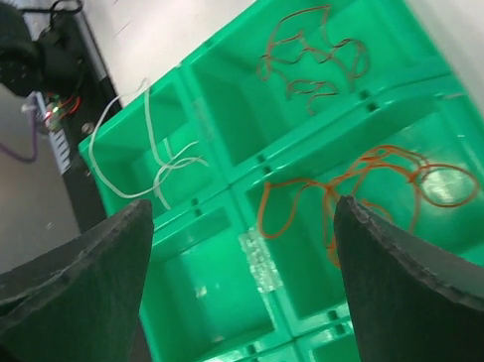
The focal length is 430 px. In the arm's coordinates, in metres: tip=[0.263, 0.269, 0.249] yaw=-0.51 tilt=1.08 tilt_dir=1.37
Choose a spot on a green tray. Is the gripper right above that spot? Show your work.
Green tray: at (259, 121)
Where the gripper would land: (388, 205)
Error right in the image ≈ -0.118 m
Error up in the image ≈ 0.082 m
Image right, in the arm's axes = (cos(yaw), sin(yaw)) = (cos(-0.51), sin(-0.51)) = (0.873, -0.488)
Image up, in the arm's axes = (-sin(yaw), cos(yaw)) = (0.488, 0.873)
Move = error right × image right + error up × image up = -0.118 × (0.873, -0.488) + 0.082 × (0.488, 0.873) = (-0.063, 0.129) m
New position = tip + move = (0.263, 0.269) + (-0.063, 0.129) = (0.200, 0.398) m
Distance to move = √((-0.063)² + 0.129²) = 0.144 m
Lined up (within 0.02 m)? 0.144 ≥ 0.02, so no
